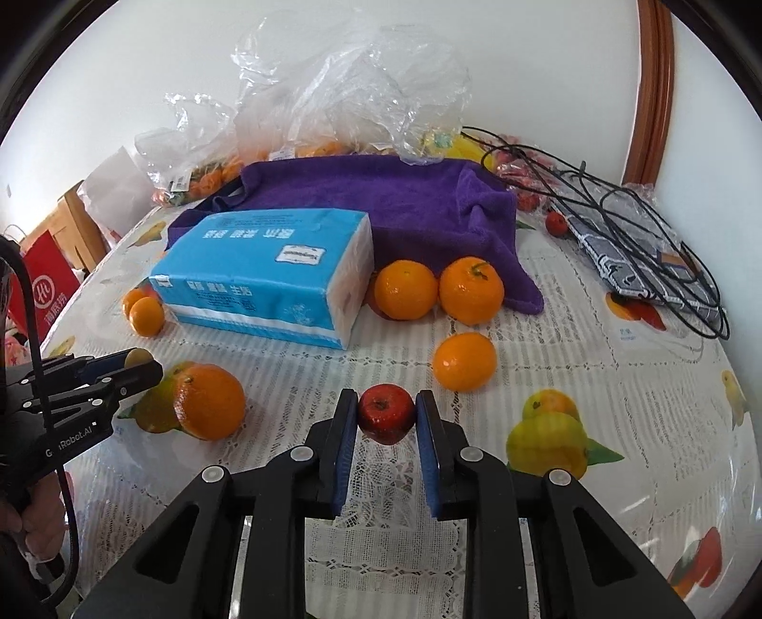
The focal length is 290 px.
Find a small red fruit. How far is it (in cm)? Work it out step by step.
Position in the image: (387, 409)
Edge pixels: (362, 394), (409, 430)
Span in pixels = √((409 − 362)² + (430 − 394)²) = 59 px
True span ≈ 2.2 cm
Depth = focal length × true span / span in pixels = 290 × 2.2 / 59 = 10.8 cm
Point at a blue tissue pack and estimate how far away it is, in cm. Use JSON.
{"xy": [284, 274], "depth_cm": 14.9}
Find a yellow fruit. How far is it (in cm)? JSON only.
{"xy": [548, 441], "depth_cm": 13.6}
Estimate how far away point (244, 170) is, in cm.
36.0
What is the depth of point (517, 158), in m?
0.328
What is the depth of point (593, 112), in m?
0.333
